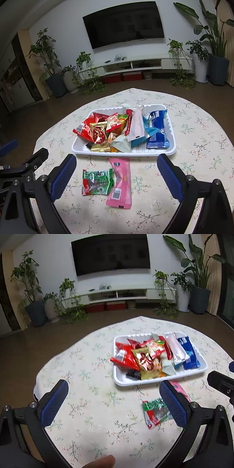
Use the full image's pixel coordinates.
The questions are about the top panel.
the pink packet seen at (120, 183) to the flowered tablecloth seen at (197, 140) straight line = 232mm.
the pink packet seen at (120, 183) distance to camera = 184mm.
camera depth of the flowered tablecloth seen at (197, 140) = 241mm.
